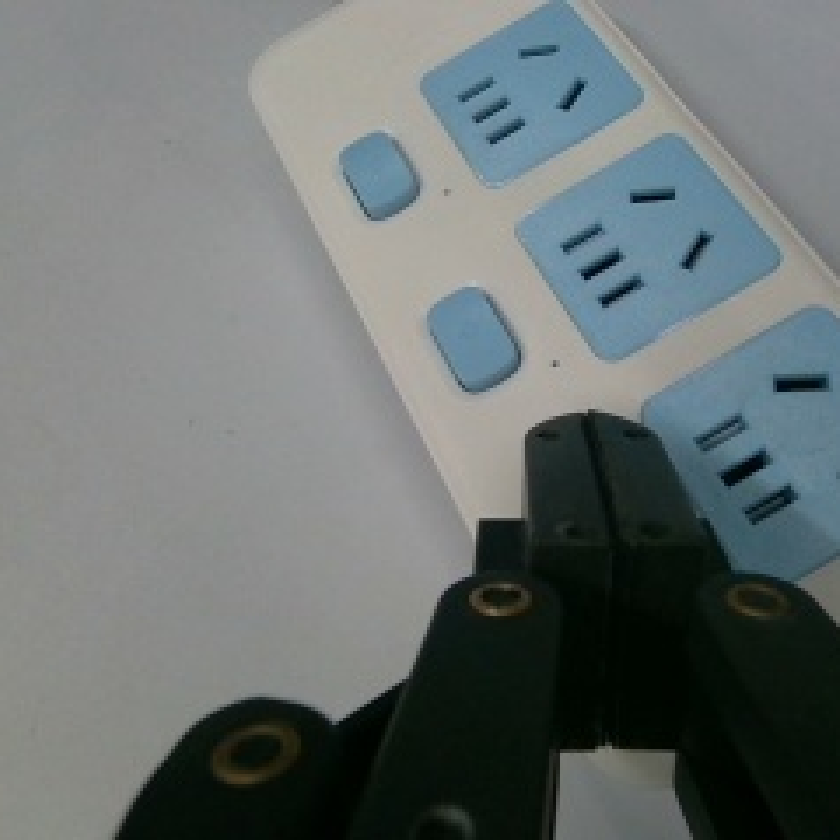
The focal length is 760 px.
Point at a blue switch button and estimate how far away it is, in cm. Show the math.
Position in the image: (467, 327)
Edges: (443, 355), (505, 324)
Apparent size = √((505 - 443)² + (355 - 324)²) = 69 px
Real size ≈ 1.2 cm
Depth = focal length × real size / apparent size = 760 × 1.2 / 69 = 13.2 cm
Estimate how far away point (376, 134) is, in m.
0.15
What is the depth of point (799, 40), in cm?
16.9
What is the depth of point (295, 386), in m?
0.17
